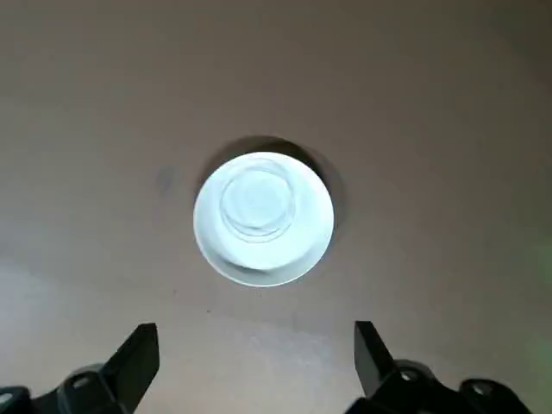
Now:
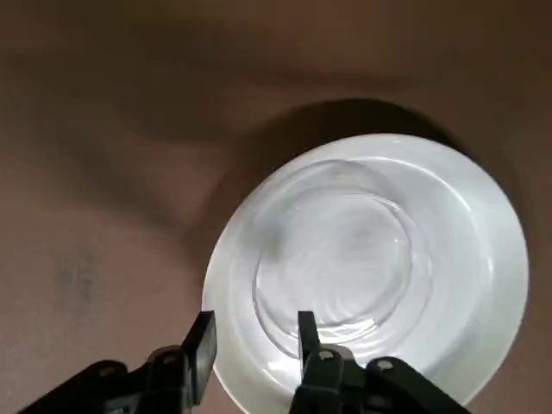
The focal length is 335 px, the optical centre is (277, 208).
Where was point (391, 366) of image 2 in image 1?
on the gripper
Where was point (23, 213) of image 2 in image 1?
[153, 148]
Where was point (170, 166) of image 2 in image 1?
[212, 144]
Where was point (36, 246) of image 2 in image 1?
[154, 161]
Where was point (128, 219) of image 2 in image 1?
[191, 160]
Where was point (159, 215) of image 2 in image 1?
[203, 161]
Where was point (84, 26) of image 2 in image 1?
[195, 85]
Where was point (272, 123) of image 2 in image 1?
[255, 136]
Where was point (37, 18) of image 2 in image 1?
[180, 80]
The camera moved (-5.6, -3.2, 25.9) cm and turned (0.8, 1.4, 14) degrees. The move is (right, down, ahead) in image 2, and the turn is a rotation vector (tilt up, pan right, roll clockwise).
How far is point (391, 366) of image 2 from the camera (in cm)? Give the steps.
In image 1: it moves with the camera, so can't triangulate
Estimated depth ≈ 9.9 cm
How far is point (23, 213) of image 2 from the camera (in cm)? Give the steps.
In image 1: (153, 148)
Lens distortion: small
Without the rotation = (153, 148) rotated by (-0.8, -1.4, -14) degrees = (134, 185)
Disparity in x = 134 - 23 = 111 px
Pixels from centre = 134 - 277 = -143 px
Depth = (focal length * move right - pixels from centre * move ahead) / disparity = (335 * (-5.6) - (-143) * 25.9) / 111 = (-1876 - (-3703.7)) / 111 = 1827.7 / 111 = 16.5 cm
